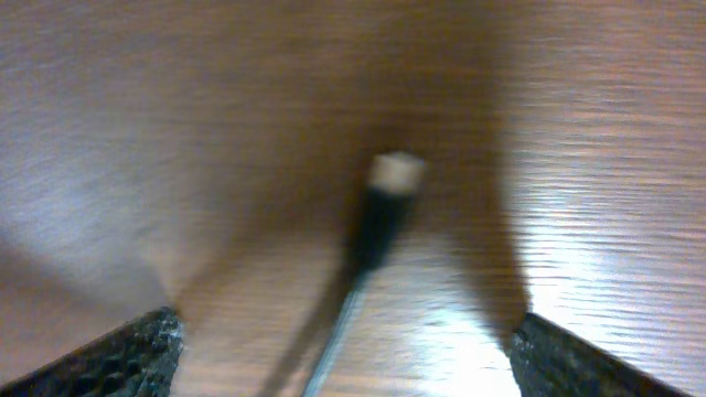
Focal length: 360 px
What's the depth of the surface at (179, 379) in this frame?
a) 73 mm b) 49 mm c) 107 mm

c

Let me know the depth of the surface at (473, 226).
a) 144 mm b) 87 mm c) 52 mm d) 32 mm

b

Say the depth of the surface at (666, 330).
a) 194 mm b) 96 mm c) 48 mm

b

Checking: how far is the surface at (503, 29) from my camera right now?
a) 71 mm b) 101 mm c) 143 mm d) 50 mm

a

From this vantage point, how far off is the surface at (517, 164)?
a) 170 mm b) 81 mm

b

